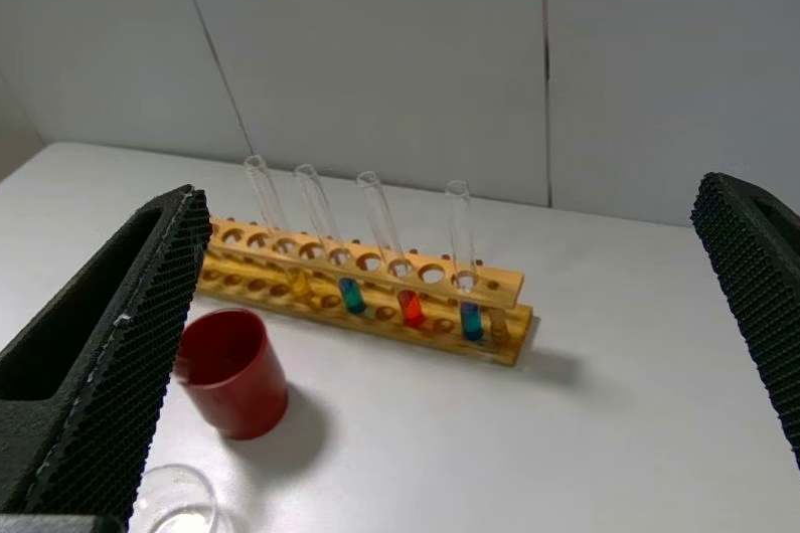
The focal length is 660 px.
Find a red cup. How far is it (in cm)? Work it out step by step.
Pixel: (232, 398)
Opposite edges: (203, 316), (262, 433)
Span in pixels = sqrt((262 - 203)**2 + (433 - 316)**2) = 131 px
Real span ~ 11.1 cm
Depth = focal length * real span / span in pixels = 660 * 11.1 / 131 = 55.9 cm
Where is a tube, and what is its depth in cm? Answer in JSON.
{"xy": [398, 268], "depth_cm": 57.1}
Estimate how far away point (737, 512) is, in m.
0.454
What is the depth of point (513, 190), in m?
0.731
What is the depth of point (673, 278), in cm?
62.0
